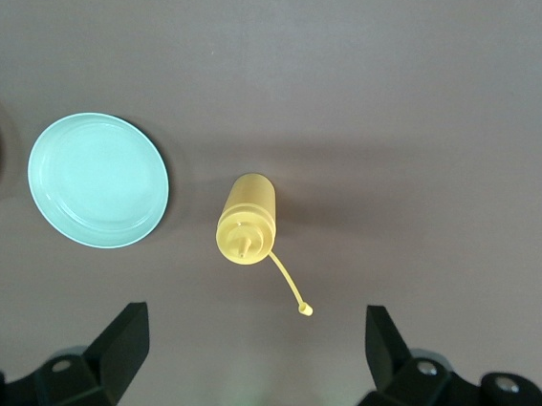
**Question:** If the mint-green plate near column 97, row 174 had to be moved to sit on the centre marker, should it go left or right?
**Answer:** Right

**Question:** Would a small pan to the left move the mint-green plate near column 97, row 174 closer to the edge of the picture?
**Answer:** No

